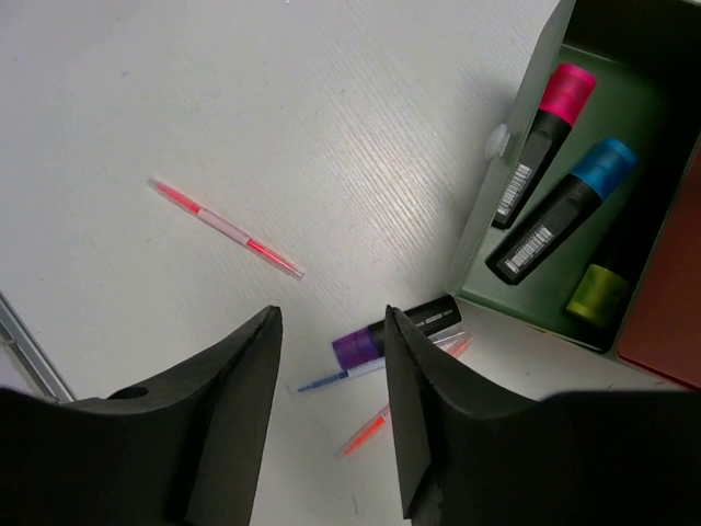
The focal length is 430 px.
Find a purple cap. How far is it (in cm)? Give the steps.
Position in the image: (354, 350)
Edge pixels: (336, 357), (374, 341)
Apparent size = sqrt((374 - 336)^2 + (357 - 341)^2) = 41 px
Actual size ≈ 3.3 cm
Depth = focal length * actual size / apparent size = 430 * 3.3 / 41 = 34.6 cm
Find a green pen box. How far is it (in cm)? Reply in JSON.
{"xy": [639, 46], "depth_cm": 25.5}
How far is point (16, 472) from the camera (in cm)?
3.6
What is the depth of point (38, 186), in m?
0.37
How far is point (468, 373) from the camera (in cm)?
9.1
